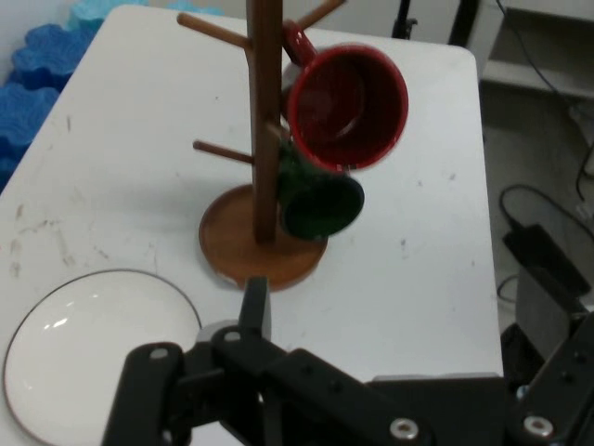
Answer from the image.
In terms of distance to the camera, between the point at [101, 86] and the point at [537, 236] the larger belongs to the point at [537, 236].
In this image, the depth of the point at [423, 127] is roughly 79.4 cm.
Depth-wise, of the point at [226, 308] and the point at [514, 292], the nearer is the point at [226, 308].
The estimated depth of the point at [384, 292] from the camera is 62.9 cm.
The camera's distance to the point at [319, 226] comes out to 60.7 cm.
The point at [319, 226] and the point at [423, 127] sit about 27.9 cm from each other.
